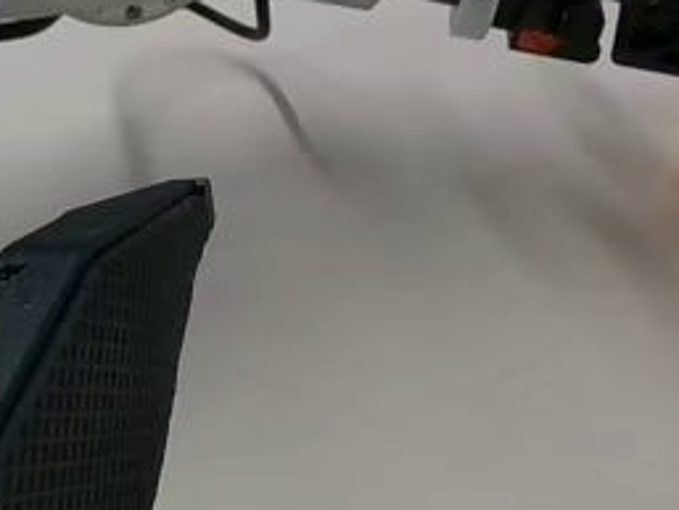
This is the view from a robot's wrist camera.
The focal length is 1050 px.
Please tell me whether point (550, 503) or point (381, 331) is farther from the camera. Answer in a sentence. That would be point (381, 331).
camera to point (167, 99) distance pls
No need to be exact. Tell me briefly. Depth: 39 cm.
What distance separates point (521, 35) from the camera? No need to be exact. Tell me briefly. 31 cm.
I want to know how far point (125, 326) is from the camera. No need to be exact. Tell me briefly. Looks like 8 cm.
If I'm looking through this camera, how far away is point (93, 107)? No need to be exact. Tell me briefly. Maybe 39 cm.
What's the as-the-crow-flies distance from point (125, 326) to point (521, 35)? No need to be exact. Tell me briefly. Around 25 cm.
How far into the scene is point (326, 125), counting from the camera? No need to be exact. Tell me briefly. Roughly 39 cm from the viewpoint.
